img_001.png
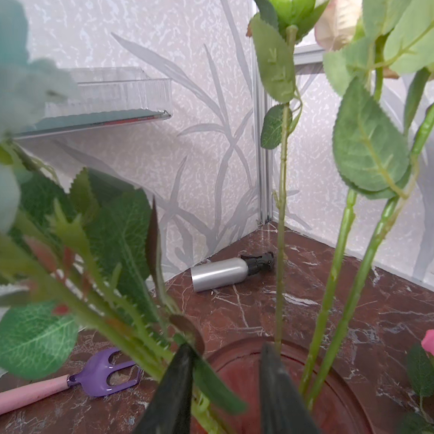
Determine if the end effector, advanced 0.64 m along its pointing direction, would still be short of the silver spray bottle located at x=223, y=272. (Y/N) N
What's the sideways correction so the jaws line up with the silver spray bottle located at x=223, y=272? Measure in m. right: 0.006 m
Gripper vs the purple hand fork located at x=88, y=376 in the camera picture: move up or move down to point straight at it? down
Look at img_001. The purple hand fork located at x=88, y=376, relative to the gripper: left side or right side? left
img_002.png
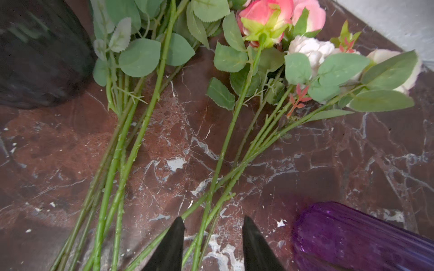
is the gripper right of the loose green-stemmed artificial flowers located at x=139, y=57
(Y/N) Y
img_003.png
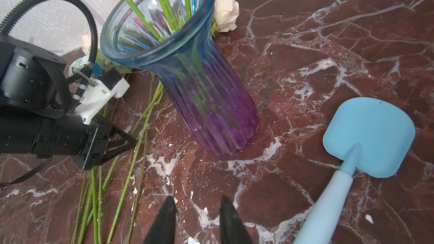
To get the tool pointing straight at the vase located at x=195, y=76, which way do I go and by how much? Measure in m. right: 0.002 m and up: 0.032 m
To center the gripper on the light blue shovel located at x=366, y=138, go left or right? right
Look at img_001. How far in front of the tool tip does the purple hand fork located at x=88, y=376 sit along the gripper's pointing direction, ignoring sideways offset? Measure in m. approx. 0.175 m
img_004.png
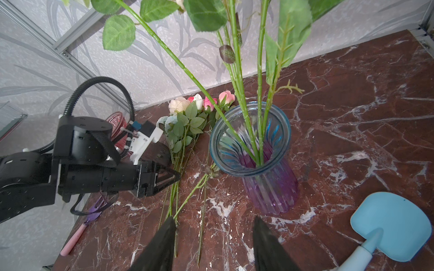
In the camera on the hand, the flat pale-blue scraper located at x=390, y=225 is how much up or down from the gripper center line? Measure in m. down: 0.134 m
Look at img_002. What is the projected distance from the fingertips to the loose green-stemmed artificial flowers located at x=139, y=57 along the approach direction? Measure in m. approx. 0.100 m
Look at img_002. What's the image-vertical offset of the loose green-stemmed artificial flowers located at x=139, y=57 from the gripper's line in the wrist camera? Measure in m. up: 0.085 m
